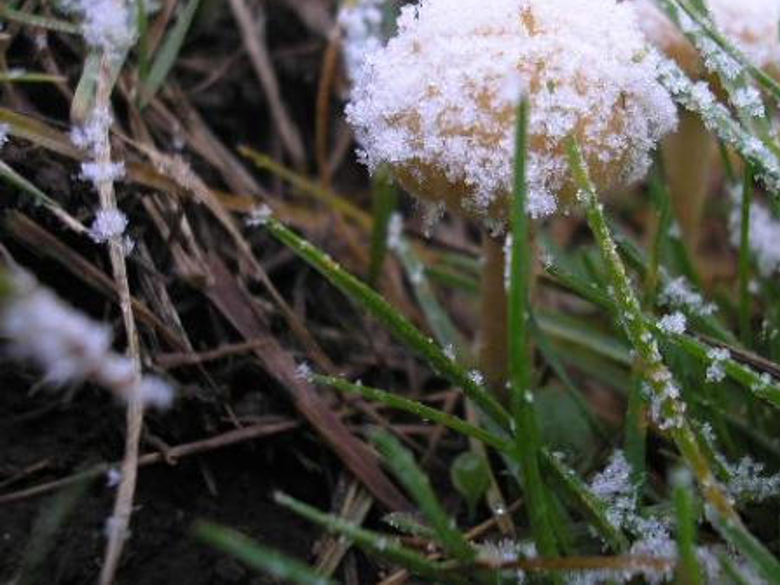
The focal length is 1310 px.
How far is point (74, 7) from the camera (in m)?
0.12
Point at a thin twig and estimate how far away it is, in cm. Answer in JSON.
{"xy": [109, 196], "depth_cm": 10.8}
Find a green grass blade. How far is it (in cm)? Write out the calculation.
Location: (526, 353)
Opposite edges: (519, 105), (543, 556)
Apparent span = sqrt((543 - 519)^2 + (556 - 105)^2) = 452 px
Physical span ≈ 3.2 cm
Depth = focal length * physical span / apparent span = 1310 * 3.2 / 452 = 9.3 cm
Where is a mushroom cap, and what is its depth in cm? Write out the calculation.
Location: (485, 82)
Opposite edges: (346, 110), (656, 75)
Apparent span = sqrt((656 - 346)^2 + (110 - 75)^2) = 312 px
Physical span ≈ 2.3 cm
Depth = focal length * physical span / apparent span = 1310 * 2.3 / 312 = 9.7 cm
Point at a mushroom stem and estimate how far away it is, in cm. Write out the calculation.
Location: (494, 315)
Opposite edges: (492, 236), (498, 395)
Apparent span = sqrt((498 - 492)^2 + (395 - 236)^2) = 159 px
Physical span ≈ 1.4 cm
Depth = focal length * physical span / apparent span = 1310 * 1.4 / 159 = 11.5 cm
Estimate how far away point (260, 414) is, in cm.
11.5
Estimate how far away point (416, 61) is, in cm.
9.6
